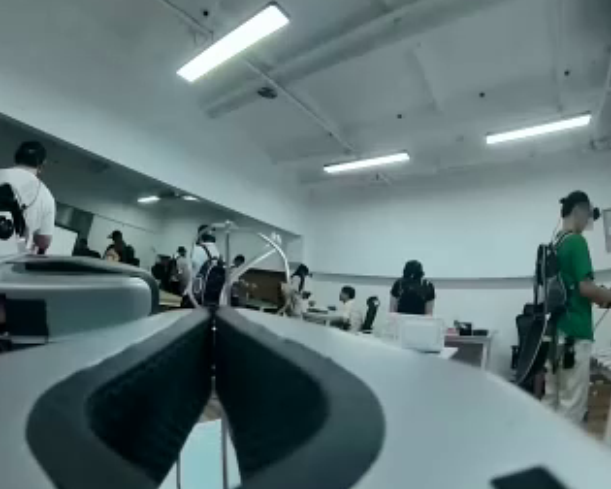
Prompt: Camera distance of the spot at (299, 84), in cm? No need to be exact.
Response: about 329 cm

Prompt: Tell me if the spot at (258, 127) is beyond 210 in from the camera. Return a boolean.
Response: false

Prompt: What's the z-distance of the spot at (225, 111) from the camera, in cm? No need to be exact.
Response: about 363 cm

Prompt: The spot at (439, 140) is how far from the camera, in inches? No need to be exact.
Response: about 155 in

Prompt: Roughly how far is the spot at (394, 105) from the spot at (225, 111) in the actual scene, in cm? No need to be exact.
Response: about 227 cm

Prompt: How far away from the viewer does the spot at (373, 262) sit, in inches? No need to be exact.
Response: about 198 in

